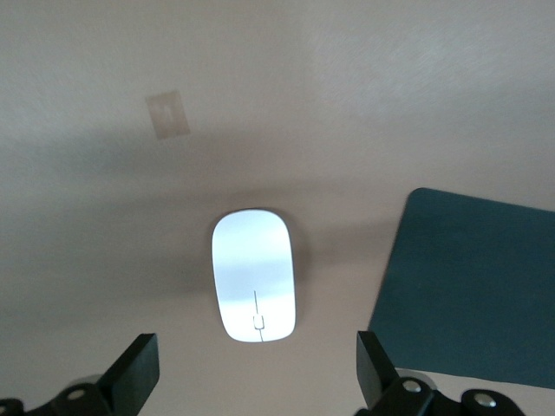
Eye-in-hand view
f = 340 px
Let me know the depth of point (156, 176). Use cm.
~24.3 centimetres

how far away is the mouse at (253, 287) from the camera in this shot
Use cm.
~25.0 centimetres

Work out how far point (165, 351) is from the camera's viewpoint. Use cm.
~28.7 centimetres

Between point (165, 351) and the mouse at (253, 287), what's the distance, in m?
~0.108 metres

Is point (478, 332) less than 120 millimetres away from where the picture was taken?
no

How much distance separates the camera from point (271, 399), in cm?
~30.5 centimetres

